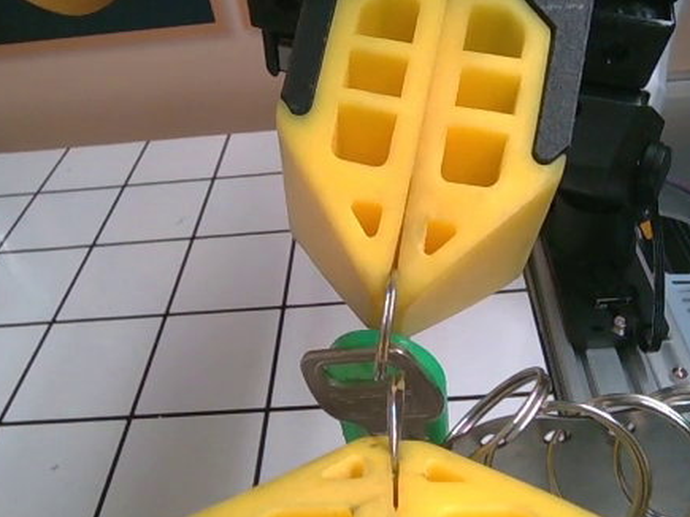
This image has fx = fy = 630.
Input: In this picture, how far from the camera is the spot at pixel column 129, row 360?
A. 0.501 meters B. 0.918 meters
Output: A. 0.501 meters
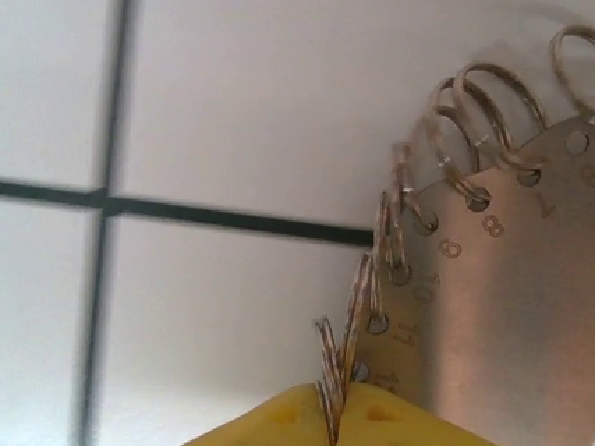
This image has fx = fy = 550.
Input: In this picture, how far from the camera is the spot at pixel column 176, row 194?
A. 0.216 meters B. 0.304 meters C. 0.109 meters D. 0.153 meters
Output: C. 0.109 meters
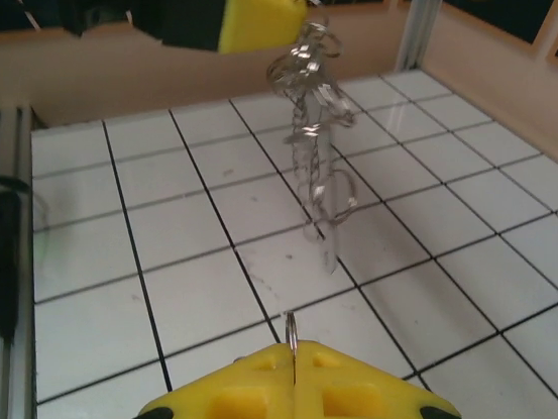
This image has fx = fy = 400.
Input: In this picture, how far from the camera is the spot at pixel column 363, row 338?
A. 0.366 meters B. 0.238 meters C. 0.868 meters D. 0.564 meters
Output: A. 0.366 meters
